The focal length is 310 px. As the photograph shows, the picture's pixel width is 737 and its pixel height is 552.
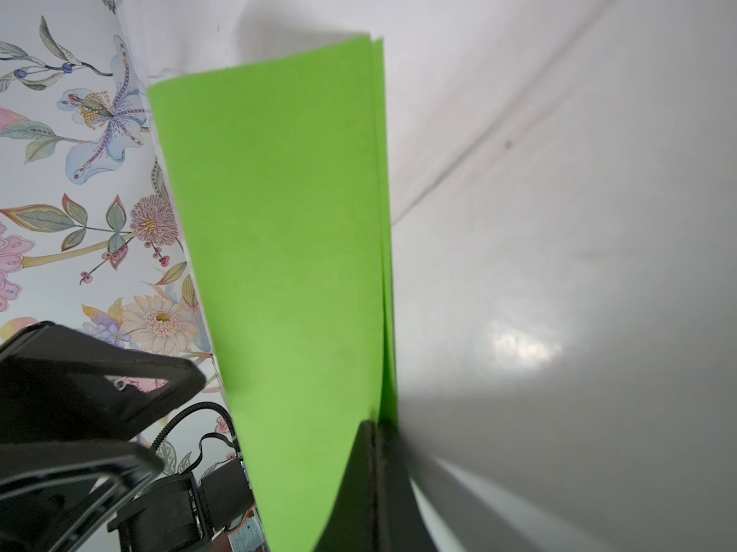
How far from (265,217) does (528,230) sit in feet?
0.219

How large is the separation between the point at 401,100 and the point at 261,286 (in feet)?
0.223

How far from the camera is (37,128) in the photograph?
1.583 ft

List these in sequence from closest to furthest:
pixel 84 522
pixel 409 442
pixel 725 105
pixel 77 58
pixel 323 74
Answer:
1. pixel 725 105
2. pixel 323 74
3. pixel 409 442
4. pixel 84 522
5. pixel 77 58

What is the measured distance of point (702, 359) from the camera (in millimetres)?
33

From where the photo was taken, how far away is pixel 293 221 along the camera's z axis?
0.081 meters

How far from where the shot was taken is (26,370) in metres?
0.143

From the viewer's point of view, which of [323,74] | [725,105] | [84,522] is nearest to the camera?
[725,105]

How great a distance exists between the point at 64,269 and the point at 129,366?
0.571 m

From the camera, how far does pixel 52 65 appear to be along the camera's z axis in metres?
0.479

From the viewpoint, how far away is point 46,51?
0.472 m

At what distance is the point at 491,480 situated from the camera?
66 millimetres

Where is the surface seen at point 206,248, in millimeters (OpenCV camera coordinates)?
(-54, -9, 104)

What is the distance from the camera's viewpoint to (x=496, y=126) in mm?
42

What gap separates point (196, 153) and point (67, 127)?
0.637 meters

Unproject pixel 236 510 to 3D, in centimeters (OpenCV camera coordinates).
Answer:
(-16.7, 28.0, 40.9)

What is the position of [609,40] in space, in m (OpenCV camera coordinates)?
(0.025, -0.023, 0.031)

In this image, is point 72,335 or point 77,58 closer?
point 72,335

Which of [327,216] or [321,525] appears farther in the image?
[321,525]

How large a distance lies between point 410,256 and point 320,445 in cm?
8.2

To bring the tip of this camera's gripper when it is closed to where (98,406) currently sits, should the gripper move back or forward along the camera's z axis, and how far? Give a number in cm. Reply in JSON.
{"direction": "forward", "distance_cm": 5.9}

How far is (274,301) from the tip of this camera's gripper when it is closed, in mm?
49

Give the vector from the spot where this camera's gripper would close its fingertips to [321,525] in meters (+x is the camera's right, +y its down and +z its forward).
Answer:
(-0.020, 0.051, 0.037)

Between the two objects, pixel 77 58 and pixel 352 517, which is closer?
pixel 352 517

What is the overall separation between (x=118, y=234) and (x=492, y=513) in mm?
699

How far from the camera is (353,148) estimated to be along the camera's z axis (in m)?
0.064

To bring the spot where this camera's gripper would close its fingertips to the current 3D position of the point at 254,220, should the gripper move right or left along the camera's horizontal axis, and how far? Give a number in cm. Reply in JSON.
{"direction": "left", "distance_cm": 3.3}
